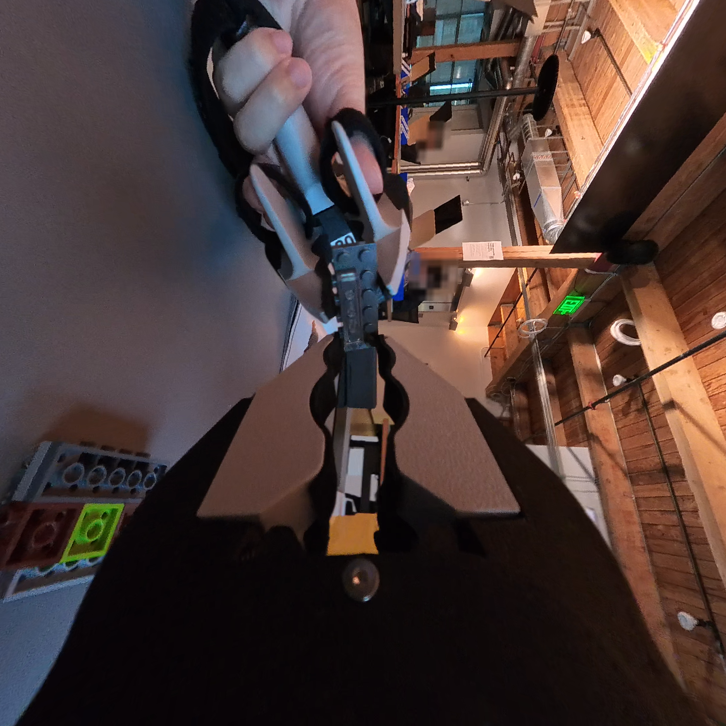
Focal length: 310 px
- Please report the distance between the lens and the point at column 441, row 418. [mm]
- 87mm
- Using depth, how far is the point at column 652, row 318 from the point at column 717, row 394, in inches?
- 33.3in
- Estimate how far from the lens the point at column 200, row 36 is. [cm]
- 14.2cm
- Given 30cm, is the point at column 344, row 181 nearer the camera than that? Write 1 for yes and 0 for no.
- 1
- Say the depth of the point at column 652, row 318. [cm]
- 306.7cm
